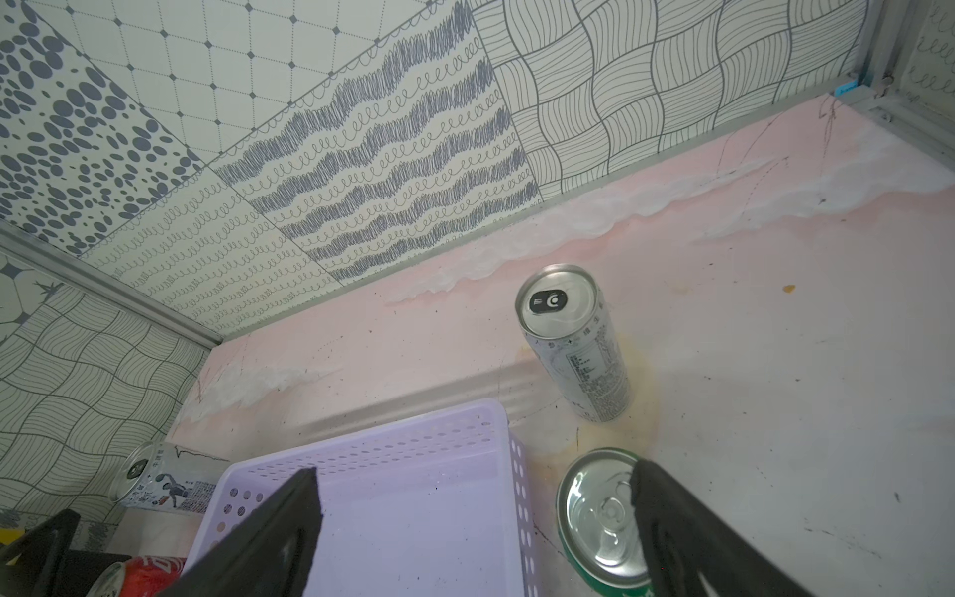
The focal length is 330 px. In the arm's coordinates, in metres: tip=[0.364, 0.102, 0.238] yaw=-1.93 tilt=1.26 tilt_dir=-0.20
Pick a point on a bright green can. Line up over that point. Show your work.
Bright green can: at (598, 531)
Going straight down, the gripper lands at: (573, 547)
Gap right in the picture ≈ 0.013 m
Gap up in the picture ≈ 0.005 m
Picture right, in the arm's axes = (cos(yaw), sin(yaw)) = (cos(-1.93), sin(-1.93)) = (-0.352, -0.936)
Picture up, in the arm's axes = (-sin(yaw), cos(yaw)) = (0.936, -0.352)
Move = gap right × picture right + gap up × picture up = 0.013 × (-0.352, -0.936) + 0.005 × (0.936, -0.352) = (0.000, -0.014) m
Target = tip + move = (0.364, 0.102) + (0.000, -0.014) = (0.364, 0.088) m
Length of the move = √(0.000² + (-0.014)²) = 0.014 m
Lined up before the move (within 0.02 m)? 0.014 < 0.02, so yes
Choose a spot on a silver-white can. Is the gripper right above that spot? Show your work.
Silver-white can: at (562, 307)
Going straight down, the gripper lands at: (573, 547)
Gap right in the picture ≈ 0.024 m (measured parallel to the ground, though from here the point appears left of the landing spot)
Gap up in the picture ≈ 0.109 m
Picture right, in the arm's axes = (cos(yaw), sin(yaw)) = (cos(-1.93), sin(-1.93)) = (-0.352, -0.936)
Picture up, in the arm's axes = (-sin(yaw), cos(yaw)) = (0.936, -0.352)
Move = gap right × picture right + gap up × picture up = 0.024 × (-0.352, -0.936) + 0.109 × (0.936, -0.352) = (0.094, -0.061) m
Target = tip + move = (0.364, 0.102) + (0.094, -0.061) = (0.458, 0.041) m
Length of the move = √(0.094² + (-0.061)²) = 0.112 m
Lined up (within 0.02 m)? 0.112 ≥ 0.02, so no
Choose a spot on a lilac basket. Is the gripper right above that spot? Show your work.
Lilac basket: at (423, 481)
Going straight down, the gripper lands at: (573, 547)
Gap right in the picture ≈ -0.168 m
Gap up in the picture ≈ 0.075 m
Picture right, in the arm's axes = (cos(yaw), sin(yaw)) = (cos(-1.93), sin(-1.93)) = (-0.352, -0.936)
Picture up, in the arm's axes = (-sin(yaw), cos(yaw)) = (0.936, -0.352)
Move = gap right × picture right + gap up × picture up = -0.168 × (-0.352, -0.936) + 0.075 × (0.936, -0.352) = (0.129, 0.131) m
Target = tip + move = (0.364, 0.102) + (0.129, 0.131) = (0.493, 0.233) m
Length of the move = √(0.129² + 0.131²) = 0.184 m
Lined up (within 0.02 m)? 0.184 ≥ 0.02, so no
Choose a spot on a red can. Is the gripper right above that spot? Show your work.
Red can: at (137, 577)
Going straight down, the gripper lands at: (573, 547)
Gap right in the picture ≈ -0.410 m
Gap up in the picture ≈ 0.002 m
Picture right, in the arm's axes = (cos(yaw), sin(yaw)) = (cos(-1.93), sin(-1.93)) = (-0.352, -0.936)
Picture up, in the arm's axes = (-sin(yaw), cos(yaw)) = (0.936, -0.352)
Move = gap right × picture right + gap up × picture up = -0.410 × (-0.352, -0.936) + 0.002 × (0.936, -0.352) = (0.146, 0.383) m
Target = tip + move = (0.364, 0.102) + (0.146, 0.383) = (0.510, 0.485) m
Length of the move = √(0.146² + 0.383²) = 0.410 m
Lined up (within 0.02 m)? 0.410 ≥ 0.02, so no
